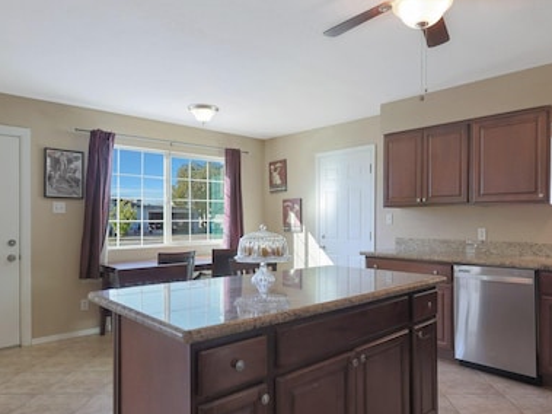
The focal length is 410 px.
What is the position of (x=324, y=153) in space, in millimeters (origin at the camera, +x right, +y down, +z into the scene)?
(637, -682, 5331)

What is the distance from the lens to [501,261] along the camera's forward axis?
3.07 m

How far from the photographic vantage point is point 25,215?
414 cm

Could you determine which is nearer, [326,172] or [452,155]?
[452,155]

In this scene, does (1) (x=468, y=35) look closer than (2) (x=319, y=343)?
No

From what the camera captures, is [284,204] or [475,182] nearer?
[475,182]

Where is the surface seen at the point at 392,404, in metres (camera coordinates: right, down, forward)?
(0.58, 0.97, 1.97)

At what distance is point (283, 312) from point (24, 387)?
2671 millimetres

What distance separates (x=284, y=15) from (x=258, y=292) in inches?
64.3

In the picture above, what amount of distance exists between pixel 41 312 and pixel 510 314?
14.0 feet

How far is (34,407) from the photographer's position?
278cm

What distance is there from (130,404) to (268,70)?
263cm

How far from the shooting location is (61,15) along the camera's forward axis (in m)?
2.54

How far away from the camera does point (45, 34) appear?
2.80m

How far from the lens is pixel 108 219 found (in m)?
4.60

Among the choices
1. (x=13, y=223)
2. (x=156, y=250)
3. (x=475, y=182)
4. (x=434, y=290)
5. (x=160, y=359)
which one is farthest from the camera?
(x=156, y=250)

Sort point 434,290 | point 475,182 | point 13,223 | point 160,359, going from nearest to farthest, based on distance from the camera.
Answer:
point 160,359 → point 434,290 → point 475,182 → point 13,223

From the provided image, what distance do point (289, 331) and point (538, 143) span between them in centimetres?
273

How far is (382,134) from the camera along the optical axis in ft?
14.8

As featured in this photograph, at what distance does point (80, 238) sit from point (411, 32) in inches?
147

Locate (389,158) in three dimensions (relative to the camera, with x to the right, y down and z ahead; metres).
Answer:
(1.17, -0.49, 4.15)

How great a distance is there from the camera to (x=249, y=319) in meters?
1.38

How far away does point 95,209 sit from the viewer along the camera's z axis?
442 cm
